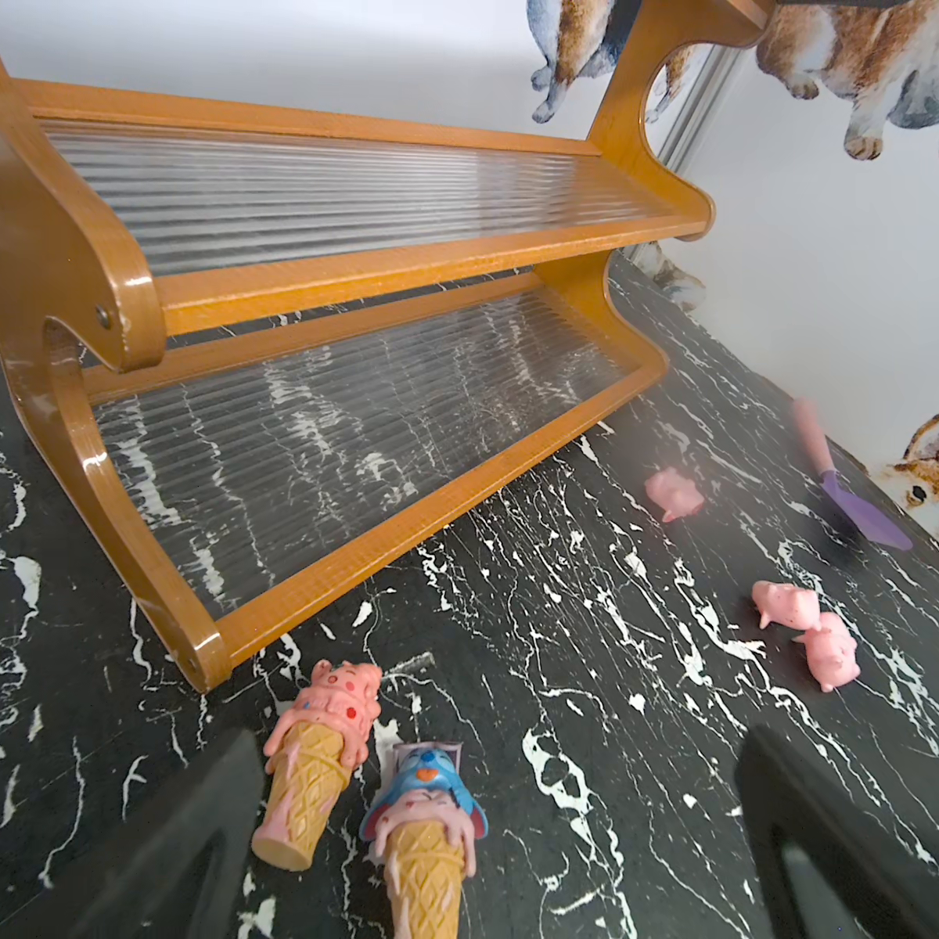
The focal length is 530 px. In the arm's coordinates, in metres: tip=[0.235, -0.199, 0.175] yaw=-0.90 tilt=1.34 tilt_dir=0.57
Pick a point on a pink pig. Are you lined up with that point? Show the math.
Pink pig: at (786, 604)
Where the gripper would land, going straight down: (338, 931)
Error right in the image ≈ 0.277 m
Error up in the image ≈ 0.182 m
Image right, in the arm's axes = (cos(yaw), sin(yaw)) = (cos(-0.90), sin(-0.90)) = (0.622, -0.783)
Image up, in the arm's axes = (-sin(yaw), cos(yaw)) = (0.783, 0.622)
Move = error right × image right + error up × image up = 0.277 × (0.622, -0.783) + 0.182 × (0.783, 0.622) = (0.315, -0.104) m
New position = tip + move = (0.235, -0.199) + (0.315, -0.104) = (0.550, -0.303) m
Distance to move = √(0.315² + (-0.104)²) = 0.332 m
Lined up (within 0.02 m)? 0.332 ≥ 0.02, so no
